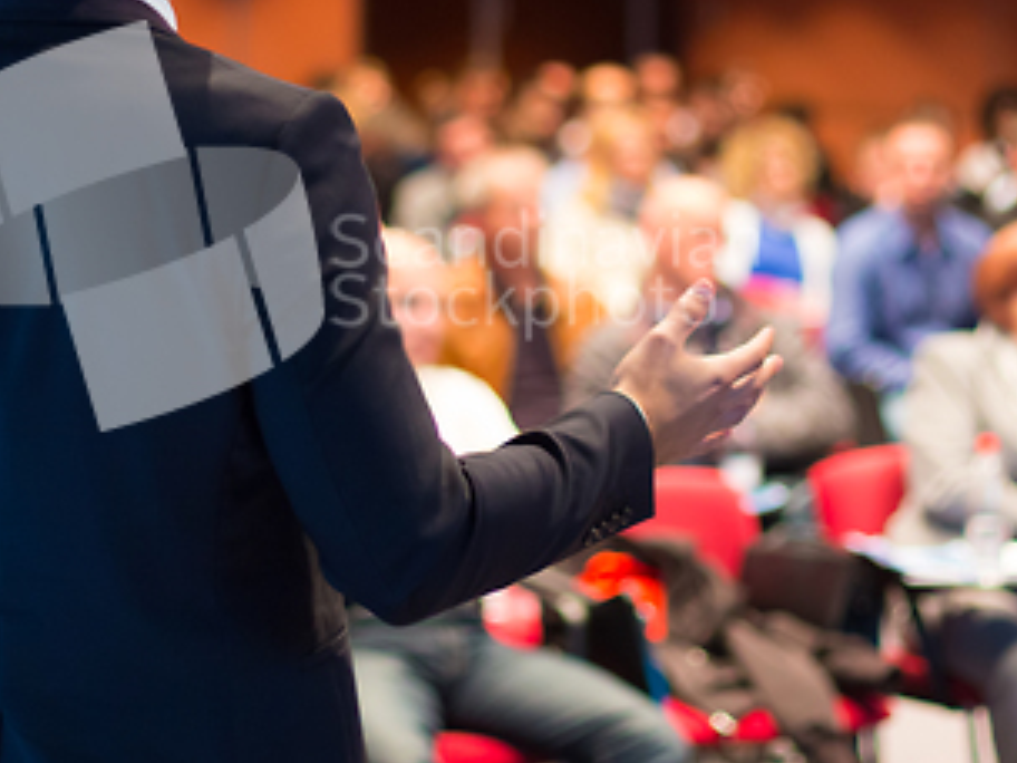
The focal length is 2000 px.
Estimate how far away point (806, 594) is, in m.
4.016
